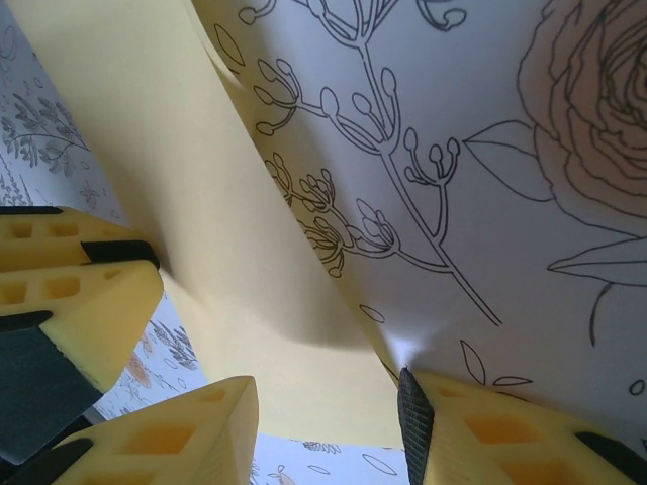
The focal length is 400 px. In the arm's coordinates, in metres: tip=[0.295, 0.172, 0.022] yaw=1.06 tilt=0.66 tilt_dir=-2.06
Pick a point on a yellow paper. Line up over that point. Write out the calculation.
Yellow paper: pixel (264, 313)
Spot straight below the gripper: (361, 362)
Error right in the picture ≈ -0.033 m
Error up in the picture ≈ 0.002 m
Picture right, in the arm's axes = (cos(yaw), sin(yaw)) = (cos(1.06), sin(1.06)) = (0.489, 0.872)
Picture up, in the arm's axes = (-sin(yaw), cos(yaw)) = (-0.872, 0.489)
Move = error right × picture right + error up × picture up = -0.033 × (0.489, 0.872) + 0.002 × (-0.872, 0.489) = (-0.018, -0.028) m
New position = tip + move = (0.295, 0.172) + (-0.018, -0.028) = (0.277, 0.144) m
Length of the move = √((-0.018)² + (-0.028)²) = 0.033 m
Already lined up (within 0.02 m)? 0.033 ≥ 0.02, so no
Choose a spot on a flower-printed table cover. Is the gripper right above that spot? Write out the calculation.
Flower-printed table cover: pixel (48, 166)
Spot straight below the gripper: (361, 362)
Error right in the picture ≈ -0.178 m
Error up in the picture ≈ 0.027 m
Picture right, in the arm's axes = (cos(yaw), sin(yaw)) = (cos(1.06), sin(1.06)) = (0.489, 0.872)
Picture up, in the arm's axes = (-sin(yaw), cos(yaw)) = (-0.872, 0.489)
Move = error right × picture right + error up × picture up = -0.178 × (0.489, 0.872) + 0.027 × (-0.872, 0.489) = (-0.111, -0.142) m
New position = tip + move = (0.295, 0.172) + (-0.111, -0.142) = (0.184, 0.030) m
Length of the move = √((-0.111)² + (-0.142)²) = 0.180 m
Lined up (within 0.02 m)? 0.180 ≥ 0.02, so no
